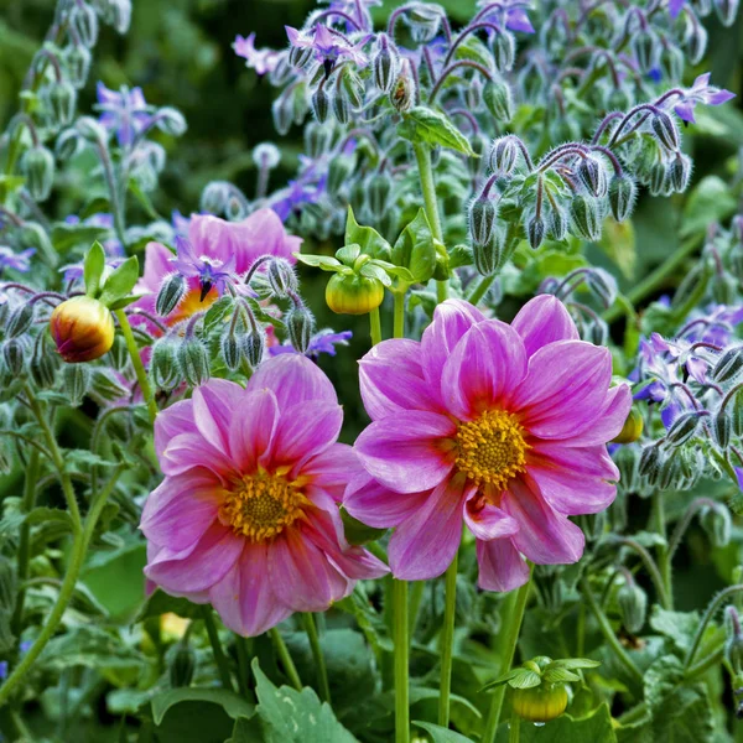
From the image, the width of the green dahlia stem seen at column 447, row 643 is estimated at 0.4 cm.
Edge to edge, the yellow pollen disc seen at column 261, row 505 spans 2.6 cm.
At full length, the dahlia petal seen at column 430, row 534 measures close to 3.4 cm.
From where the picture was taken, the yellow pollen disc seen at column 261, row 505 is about 55.2 cm away.
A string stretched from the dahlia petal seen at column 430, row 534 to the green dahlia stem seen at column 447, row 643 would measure 4.0 cm.
